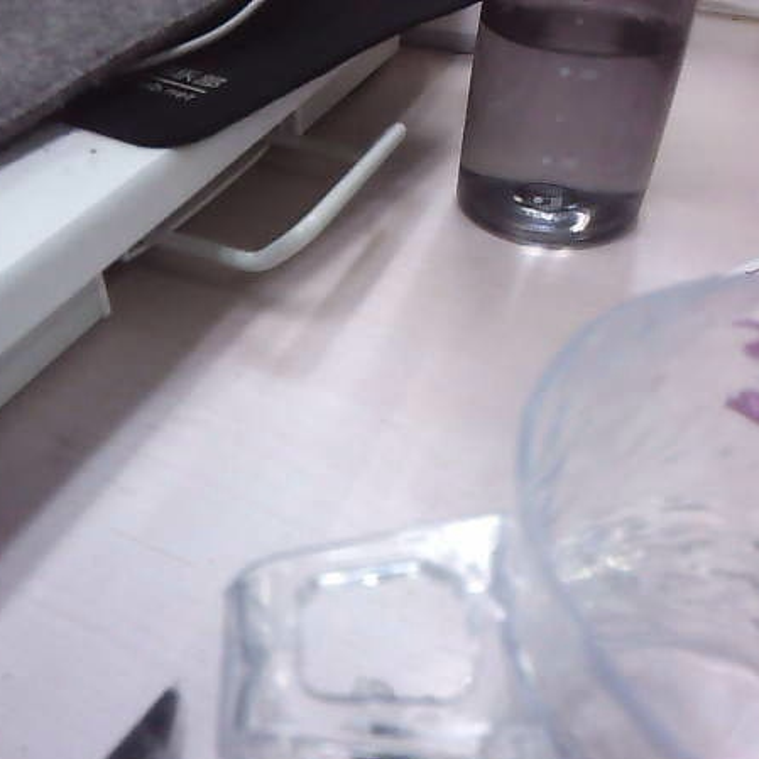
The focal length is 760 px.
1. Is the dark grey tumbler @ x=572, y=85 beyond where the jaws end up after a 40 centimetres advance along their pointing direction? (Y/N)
N
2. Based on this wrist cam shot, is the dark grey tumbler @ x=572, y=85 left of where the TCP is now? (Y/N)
N
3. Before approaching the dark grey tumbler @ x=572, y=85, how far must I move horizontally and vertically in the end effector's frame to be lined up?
8.3 centimetres to the right, then 4.9 centimetres up
